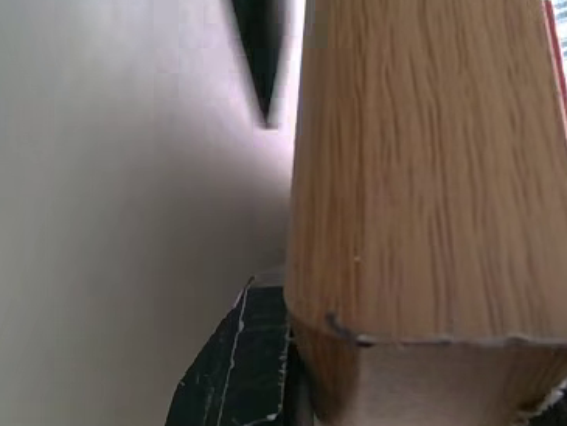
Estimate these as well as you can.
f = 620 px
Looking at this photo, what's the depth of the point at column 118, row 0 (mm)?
175 millimetres.
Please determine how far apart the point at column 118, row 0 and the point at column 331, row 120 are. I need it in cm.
12.9 centimetres.
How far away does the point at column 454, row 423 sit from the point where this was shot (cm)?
6.8 centimetres.
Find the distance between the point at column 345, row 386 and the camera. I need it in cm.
6.2 centimetres.
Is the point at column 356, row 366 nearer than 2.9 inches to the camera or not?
Yes.
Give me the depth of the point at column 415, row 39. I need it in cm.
6.7 centimetres.
